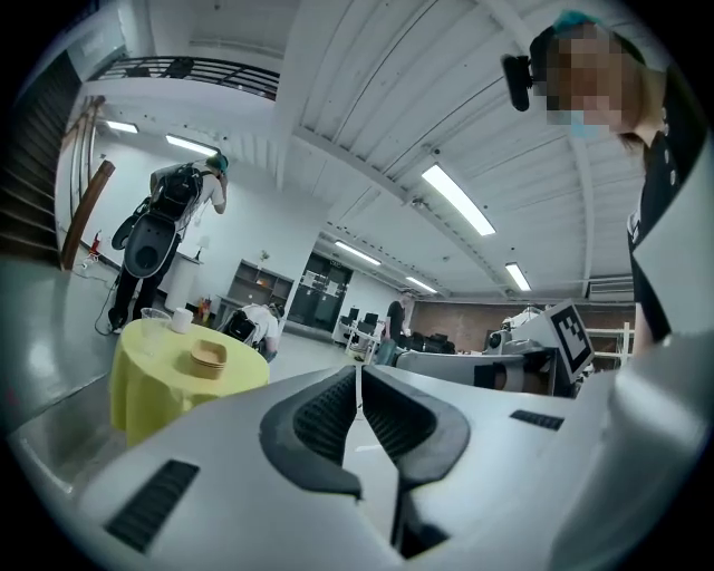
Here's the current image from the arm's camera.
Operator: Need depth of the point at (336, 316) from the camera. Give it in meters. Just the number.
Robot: 4.62
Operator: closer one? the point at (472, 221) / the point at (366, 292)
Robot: point at (472, 221)
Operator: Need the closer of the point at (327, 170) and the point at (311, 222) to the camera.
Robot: point at (327, 170)
